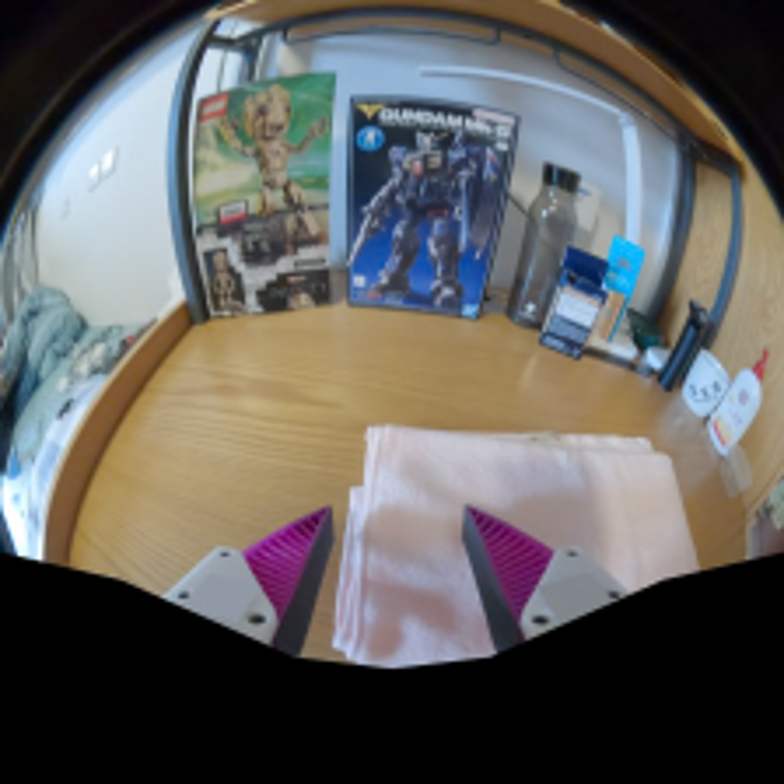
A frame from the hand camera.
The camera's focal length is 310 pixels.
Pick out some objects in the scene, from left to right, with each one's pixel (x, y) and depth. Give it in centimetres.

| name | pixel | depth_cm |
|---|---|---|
| pink folded cloth | [407, 582] | 16.8 |
| blue Gundam model box | [428, 180] | 29.3 |
| clear water bottle | [551, 215] | 31.9 |
| dark blue small box | [579, 299] | 33.1 |
| light blue box | [624, 267] | 31.0 |

